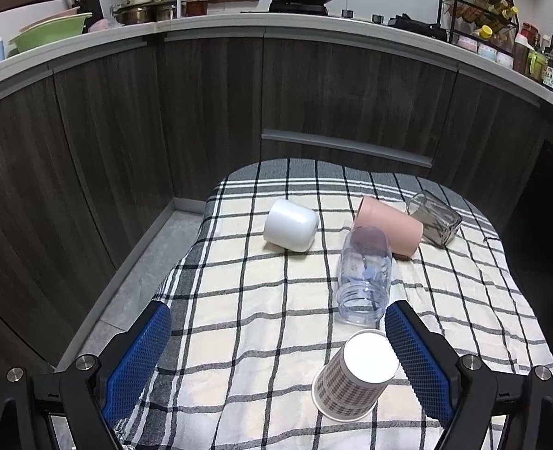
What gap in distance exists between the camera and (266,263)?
40.5 cm

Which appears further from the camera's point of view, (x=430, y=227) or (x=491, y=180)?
(x=491, y=180)

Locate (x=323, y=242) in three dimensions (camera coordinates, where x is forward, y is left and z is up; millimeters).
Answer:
(445, -74, -27)

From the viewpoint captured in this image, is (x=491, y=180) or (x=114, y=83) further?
(x=491, y=180)

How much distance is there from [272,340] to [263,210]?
0.248m

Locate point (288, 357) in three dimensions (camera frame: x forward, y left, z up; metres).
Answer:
(0.295, -0.013, -0.147)

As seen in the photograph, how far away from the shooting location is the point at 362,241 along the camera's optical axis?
0.359m

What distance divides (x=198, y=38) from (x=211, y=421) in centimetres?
95.8

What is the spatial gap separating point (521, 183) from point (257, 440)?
1142 mm

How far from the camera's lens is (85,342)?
702 mm

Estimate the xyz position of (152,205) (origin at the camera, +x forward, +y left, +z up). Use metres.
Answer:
(1.030, 0.477, 0.074)

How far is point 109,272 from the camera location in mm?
814

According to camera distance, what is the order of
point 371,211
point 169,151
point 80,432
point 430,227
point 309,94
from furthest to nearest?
point 169,151, point 309,94, point 430,227, point 371,211, point 80,432

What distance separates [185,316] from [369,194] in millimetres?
419

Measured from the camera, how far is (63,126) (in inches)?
20.34

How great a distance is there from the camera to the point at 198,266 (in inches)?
15.49

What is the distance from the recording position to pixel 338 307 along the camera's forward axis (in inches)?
13.83

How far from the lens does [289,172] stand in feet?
1.988

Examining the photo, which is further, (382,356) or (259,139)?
(259,139)

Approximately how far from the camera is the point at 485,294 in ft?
1.187

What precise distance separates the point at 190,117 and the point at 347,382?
38.09 inches

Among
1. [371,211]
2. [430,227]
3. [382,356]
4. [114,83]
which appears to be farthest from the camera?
[114,83]

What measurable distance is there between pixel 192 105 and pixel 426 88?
77.1 centimetres
